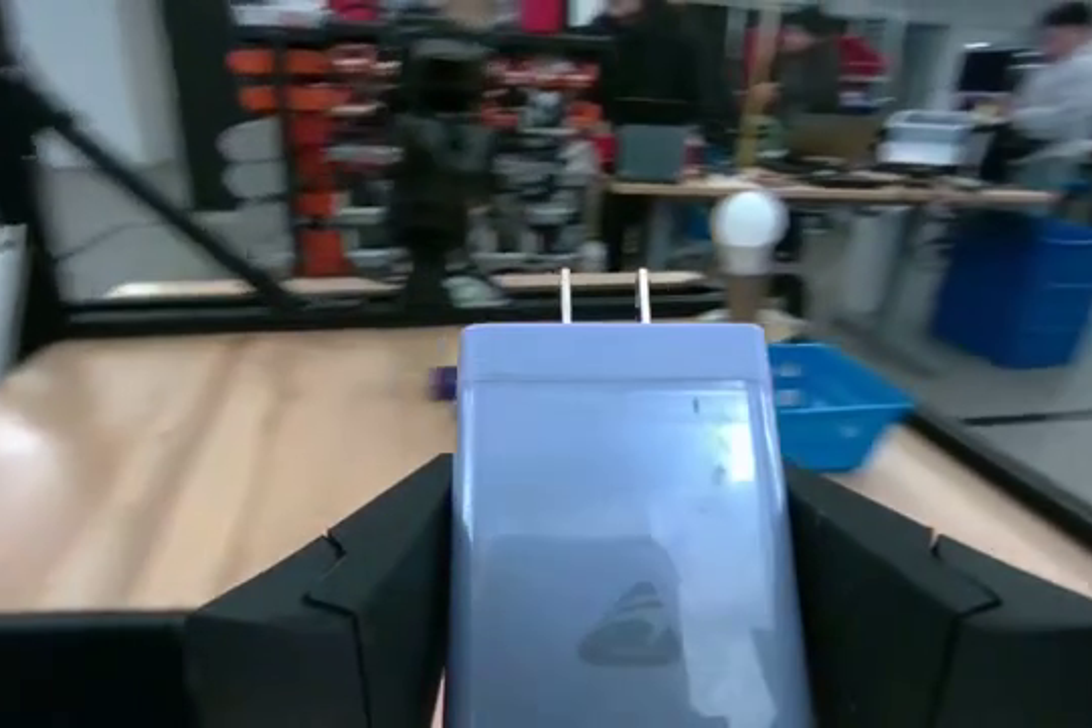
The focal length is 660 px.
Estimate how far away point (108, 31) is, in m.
3.925
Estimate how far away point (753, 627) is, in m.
0.078
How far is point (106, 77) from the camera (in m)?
4.007
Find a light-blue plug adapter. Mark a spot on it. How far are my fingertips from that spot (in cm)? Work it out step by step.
Where the fingertips would meet: pixel (603, 477), depth ≈ 10.9 cm
Light-blue plug adapter: pixel (617, 486), depth ≈ 8.4 cm
Ahead = object depth - fingertip depth = 8.4 - 10.9 = -2.5 cm
Right of the fingertips ≈ -0.1 cm
Down from the fingertips ≈ -0.3 cm
Total distance = sqrt(ahead^2 + right^2 + down^2) = sqrt((-2.5)^2 + (-0.1)^2 + (-0.3)^2) = 2.5 cm
